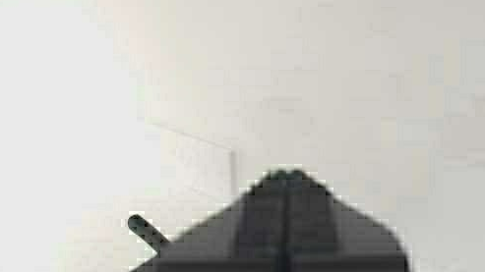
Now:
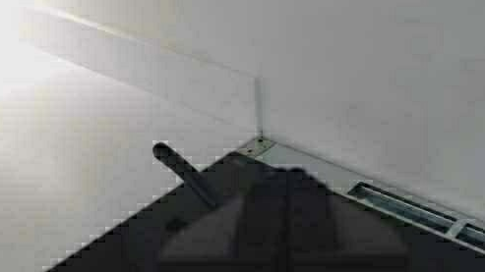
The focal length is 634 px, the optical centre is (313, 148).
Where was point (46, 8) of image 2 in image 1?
[29, 77]
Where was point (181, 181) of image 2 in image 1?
[154, 249]
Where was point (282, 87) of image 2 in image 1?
[256, 159]
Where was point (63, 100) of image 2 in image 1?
[40, 167]
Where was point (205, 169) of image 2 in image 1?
[178, 238]
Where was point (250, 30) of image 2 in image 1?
[226, 105]
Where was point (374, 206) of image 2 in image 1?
out of view
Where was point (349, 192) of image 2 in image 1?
hidden
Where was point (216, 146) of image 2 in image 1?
[190, 215]
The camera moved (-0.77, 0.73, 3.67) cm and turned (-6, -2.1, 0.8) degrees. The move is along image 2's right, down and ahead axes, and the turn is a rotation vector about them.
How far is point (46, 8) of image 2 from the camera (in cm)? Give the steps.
In image 1: (29, 77)
Lens distortion: small
Corrected for the turn = (29, 77) rotated by (6, 2.1, -0.8) degrees = (51, 14)
Shift in y = 14 - 8 = 6 px, too small to triangulate
Depth by eye ≈ 127.1 cm
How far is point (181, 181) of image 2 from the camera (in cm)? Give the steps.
In image 1: (154, 249)
Lens distortion: small
Corrected for the turn = (154, 249) rotated by (6, 2.1, -0.8) degrees = (181, 183)
Shift in y = 183 - 181 = 2 px, too small to triangulate
Depth by eye ≈ 94.8 cm
